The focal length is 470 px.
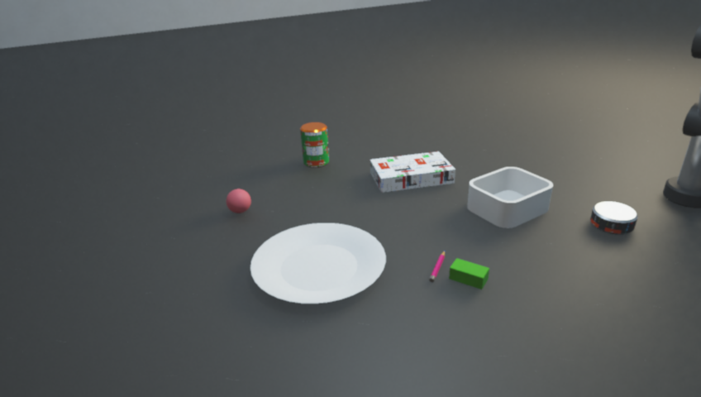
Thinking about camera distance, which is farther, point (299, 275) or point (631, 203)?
point (631, 203)

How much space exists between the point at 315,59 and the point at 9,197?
65.83 inches

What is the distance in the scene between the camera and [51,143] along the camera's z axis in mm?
1586

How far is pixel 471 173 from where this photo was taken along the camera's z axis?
126.4cm

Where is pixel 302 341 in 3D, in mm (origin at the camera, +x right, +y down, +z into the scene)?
(-77, 227, 756)

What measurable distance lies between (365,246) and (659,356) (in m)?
0.52

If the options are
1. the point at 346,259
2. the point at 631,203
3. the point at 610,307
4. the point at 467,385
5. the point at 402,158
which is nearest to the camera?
the point at 467,385

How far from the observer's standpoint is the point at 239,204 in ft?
3.58

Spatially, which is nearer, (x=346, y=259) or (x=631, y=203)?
(x=346, y=259)

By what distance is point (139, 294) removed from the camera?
34.47 inches

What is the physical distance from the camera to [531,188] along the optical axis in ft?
3.65

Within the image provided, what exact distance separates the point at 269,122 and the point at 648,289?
4.098 feet

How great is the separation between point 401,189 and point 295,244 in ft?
1.12

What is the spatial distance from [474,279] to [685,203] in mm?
590

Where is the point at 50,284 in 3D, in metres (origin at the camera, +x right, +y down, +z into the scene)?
(-0.577, 0.164, 0.912)

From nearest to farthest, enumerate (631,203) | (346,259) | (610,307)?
1. (610,307)
2. (346,259)
3. (631,203)

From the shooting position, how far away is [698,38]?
895 mm

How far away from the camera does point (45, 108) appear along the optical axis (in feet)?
6.38

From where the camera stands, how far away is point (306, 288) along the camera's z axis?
86.5 centimetres

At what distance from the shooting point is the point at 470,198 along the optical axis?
1078 millimetres

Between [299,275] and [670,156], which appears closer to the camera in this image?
[299,275]

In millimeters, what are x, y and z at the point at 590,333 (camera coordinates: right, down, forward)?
(377, 212, 746)

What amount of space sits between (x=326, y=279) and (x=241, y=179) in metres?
0.52
